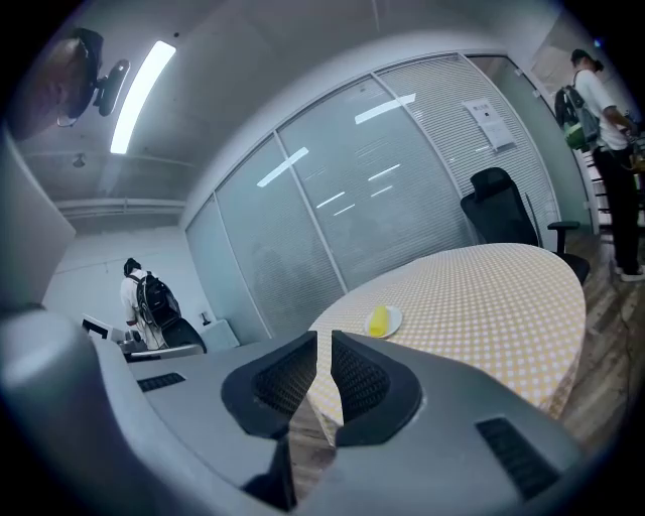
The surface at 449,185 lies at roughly 84.3 cm from the camera.
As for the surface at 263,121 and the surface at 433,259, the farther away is the surface at 263,121.
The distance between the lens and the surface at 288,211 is 129.9 cm.
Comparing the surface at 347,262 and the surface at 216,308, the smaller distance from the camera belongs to the surface at 347,262.
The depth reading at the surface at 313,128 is 110.2 cm.
